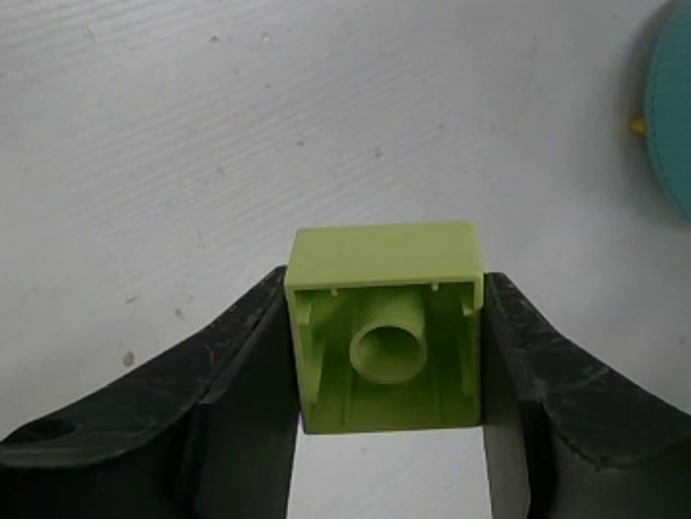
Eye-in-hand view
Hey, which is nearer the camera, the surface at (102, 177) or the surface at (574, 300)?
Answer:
The surface at (102, 177).
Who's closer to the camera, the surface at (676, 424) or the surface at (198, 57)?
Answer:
The surface at (676, 424).
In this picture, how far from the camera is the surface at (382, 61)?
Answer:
About 32.2cm.
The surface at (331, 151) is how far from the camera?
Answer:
About 31.9cm.
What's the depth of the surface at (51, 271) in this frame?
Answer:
About 28.7cm.
